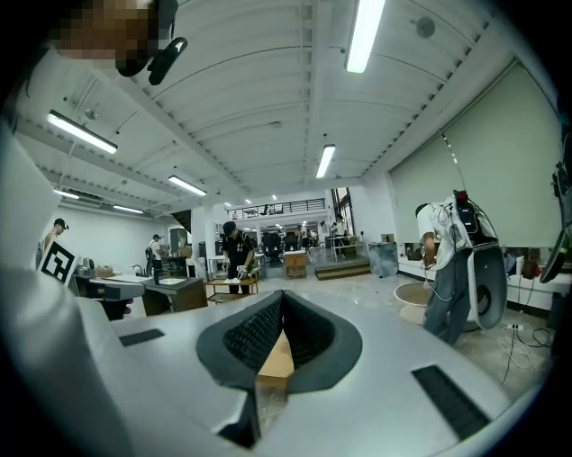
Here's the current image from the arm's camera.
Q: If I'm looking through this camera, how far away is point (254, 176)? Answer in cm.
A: 337.6 cm
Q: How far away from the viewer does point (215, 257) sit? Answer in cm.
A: 404.4 cm
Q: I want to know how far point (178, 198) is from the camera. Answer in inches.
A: 137.5 in
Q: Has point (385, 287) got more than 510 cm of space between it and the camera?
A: no
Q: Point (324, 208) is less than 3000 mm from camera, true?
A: no
